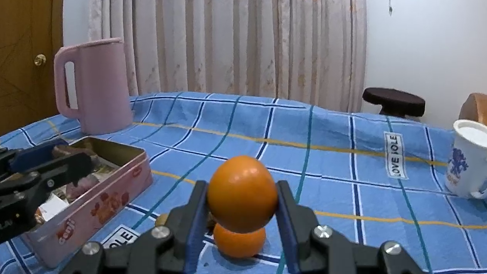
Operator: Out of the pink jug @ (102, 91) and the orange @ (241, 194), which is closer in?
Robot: orange
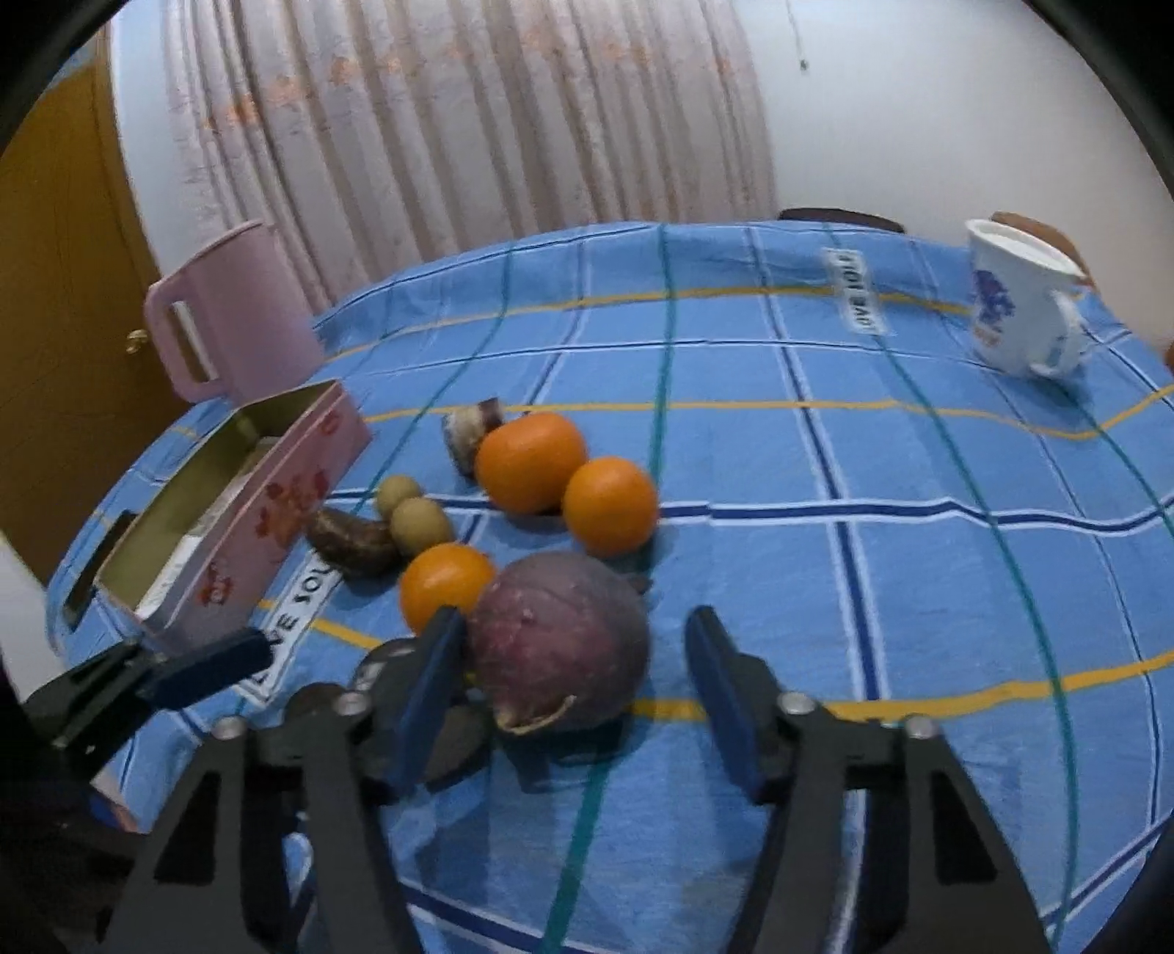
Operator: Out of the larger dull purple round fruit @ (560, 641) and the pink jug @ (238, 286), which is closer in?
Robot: larger dull purple round fruit
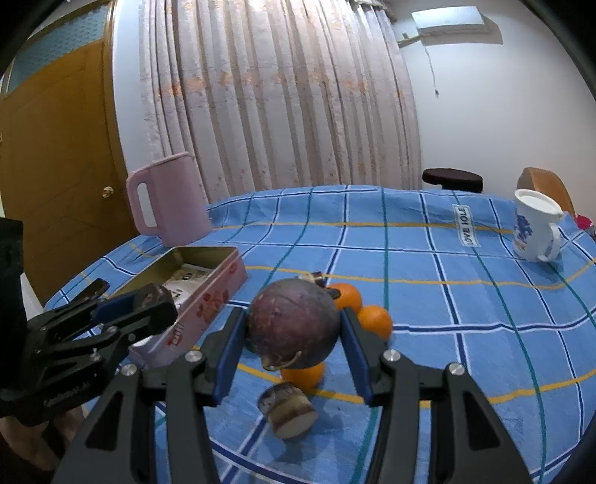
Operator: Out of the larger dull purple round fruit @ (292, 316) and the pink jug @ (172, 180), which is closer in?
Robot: larger dull purple round fruit
